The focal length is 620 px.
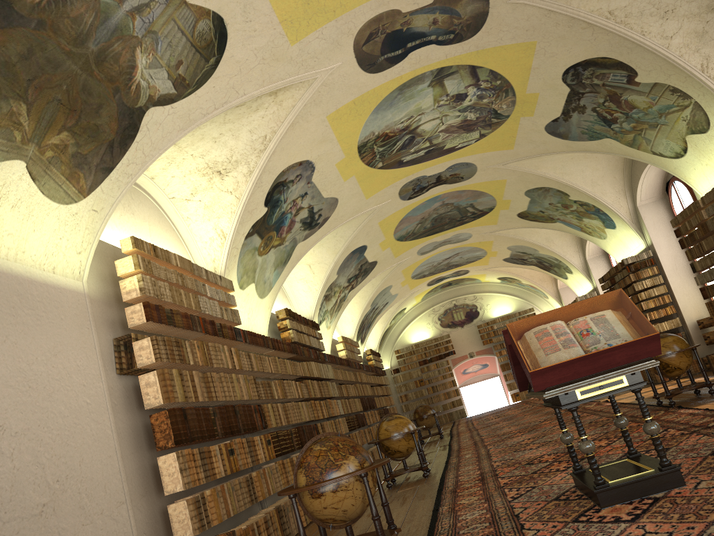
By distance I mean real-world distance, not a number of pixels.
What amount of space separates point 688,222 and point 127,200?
1177 cm

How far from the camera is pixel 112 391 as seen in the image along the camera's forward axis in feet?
26.6

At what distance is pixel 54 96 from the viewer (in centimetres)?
689

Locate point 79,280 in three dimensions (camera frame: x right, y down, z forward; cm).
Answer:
(-360, 0, 801)

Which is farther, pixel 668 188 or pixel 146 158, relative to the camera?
pixel 668 188

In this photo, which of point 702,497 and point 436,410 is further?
point 436,410

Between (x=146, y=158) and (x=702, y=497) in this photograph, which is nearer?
(x=702, y=497)

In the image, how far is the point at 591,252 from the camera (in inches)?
1043

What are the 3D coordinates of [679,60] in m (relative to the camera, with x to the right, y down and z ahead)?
(5.93, -4.04, 11.37)

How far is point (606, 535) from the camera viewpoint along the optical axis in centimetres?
496

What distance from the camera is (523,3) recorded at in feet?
34.5

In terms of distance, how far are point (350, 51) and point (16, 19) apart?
18.7 ft

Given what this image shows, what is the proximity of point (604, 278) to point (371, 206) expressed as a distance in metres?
9.16

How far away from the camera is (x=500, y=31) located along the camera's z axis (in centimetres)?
1126

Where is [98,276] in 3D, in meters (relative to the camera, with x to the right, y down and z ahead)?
(-3.64, -0.05, 8.70)

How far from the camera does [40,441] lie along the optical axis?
6.34 m

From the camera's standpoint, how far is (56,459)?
255 inches

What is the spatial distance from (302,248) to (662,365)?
29.4ft

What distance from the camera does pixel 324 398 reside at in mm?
18437

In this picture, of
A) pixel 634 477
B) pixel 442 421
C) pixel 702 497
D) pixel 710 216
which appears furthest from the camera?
pixel 442 421

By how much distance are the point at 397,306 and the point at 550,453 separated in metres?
23.9

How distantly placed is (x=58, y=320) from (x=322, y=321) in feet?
47.7

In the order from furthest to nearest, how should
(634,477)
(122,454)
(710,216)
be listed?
(710,216)
(122,454)
(634,477)
